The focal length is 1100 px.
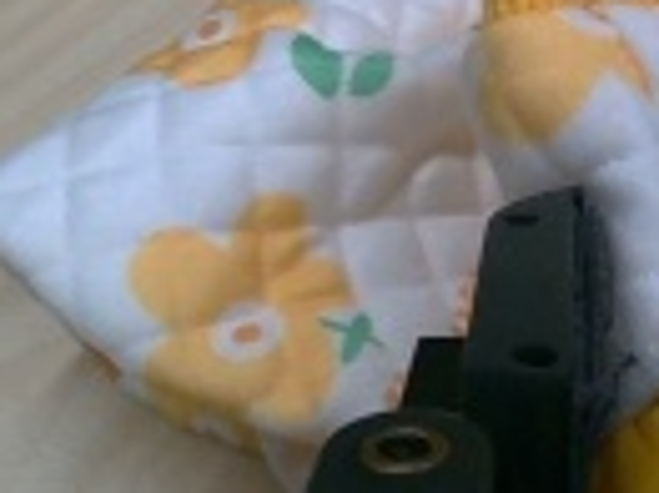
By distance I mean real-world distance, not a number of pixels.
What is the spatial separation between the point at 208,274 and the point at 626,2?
0.054 m

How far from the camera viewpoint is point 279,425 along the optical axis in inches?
4.82

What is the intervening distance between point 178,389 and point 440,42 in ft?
0.180

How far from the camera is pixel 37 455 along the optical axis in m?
0.171

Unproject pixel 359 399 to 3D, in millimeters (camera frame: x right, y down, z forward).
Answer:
(4, 17, 123)

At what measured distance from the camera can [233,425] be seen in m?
0.129

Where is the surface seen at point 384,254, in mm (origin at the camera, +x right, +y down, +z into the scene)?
(7, 1, 134)

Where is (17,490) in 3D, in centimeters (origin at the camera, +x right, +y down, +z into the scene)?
(-4.3, 3.5, 16.9)

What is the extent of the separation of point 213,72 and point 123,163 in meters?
0.016

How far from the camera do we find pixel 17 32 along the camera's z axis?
0.216 metres

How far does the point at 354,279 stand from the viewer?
0.432ft

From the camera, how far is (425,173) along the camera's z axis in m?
0.138

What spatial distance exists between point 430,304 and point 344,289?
0.033ft

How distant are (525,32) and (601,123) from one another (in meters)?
0.011

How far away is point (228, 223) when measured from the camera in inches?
5.06

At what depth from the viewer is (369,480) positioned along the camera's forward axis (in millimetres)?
70

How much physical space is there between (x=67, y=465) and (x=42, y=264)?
53 mm

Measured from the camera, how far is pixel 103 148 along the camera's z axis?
0.131 metres
